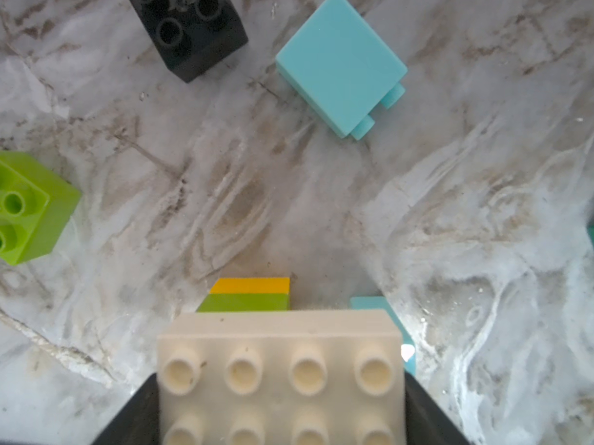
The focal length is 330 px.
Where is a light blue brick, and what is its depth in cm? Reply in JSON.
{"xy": [339, 60], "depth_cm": 12.0}
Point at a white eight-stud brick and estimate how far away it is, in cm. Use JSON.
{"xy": [277, 344], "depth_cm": 8.4}
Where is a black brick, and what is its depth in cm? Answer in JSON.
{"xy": [187, 9], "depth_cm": 11.9}
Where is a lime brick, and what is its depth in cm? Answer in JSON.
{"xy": [14, 208], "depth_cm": 12.6}
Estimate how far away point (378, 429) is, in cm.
7.8
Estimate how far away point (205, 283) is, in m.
0.15
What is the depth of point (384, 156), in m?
0.14
